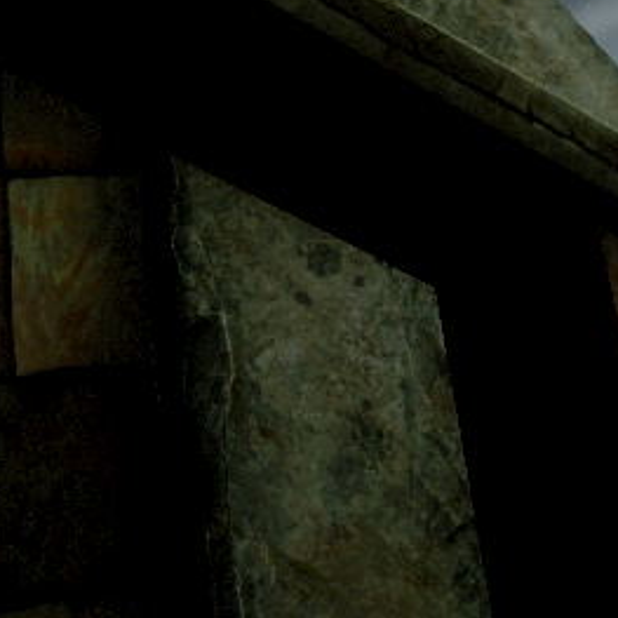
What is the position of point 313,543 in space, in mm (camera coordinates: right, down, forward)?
(-9, 1134, 3905)

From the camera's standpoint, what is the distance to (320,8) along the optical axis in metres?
1.70

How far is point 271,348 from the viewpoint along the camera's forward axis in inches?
155

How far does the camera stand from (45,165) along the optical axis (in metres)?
4.21

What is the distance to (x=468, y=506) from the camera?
4.11 m

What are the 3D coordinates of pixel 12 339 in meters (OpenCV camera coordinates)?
(-1.65, 0.16, 4.01)

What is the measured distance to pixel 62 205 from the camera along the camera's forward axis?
4217 mm

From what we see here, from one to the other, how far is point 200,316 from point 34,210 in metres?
1.21

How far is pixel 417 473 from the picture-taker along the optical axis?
4041 mm

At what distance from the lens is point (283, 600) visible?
12.6 ft

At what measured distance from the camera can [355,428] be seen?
3993mm

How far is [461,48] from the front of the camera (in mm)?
1852

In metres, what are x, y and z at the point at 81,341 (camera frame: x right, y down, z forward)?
(-1.31, 0.17, 4.16)
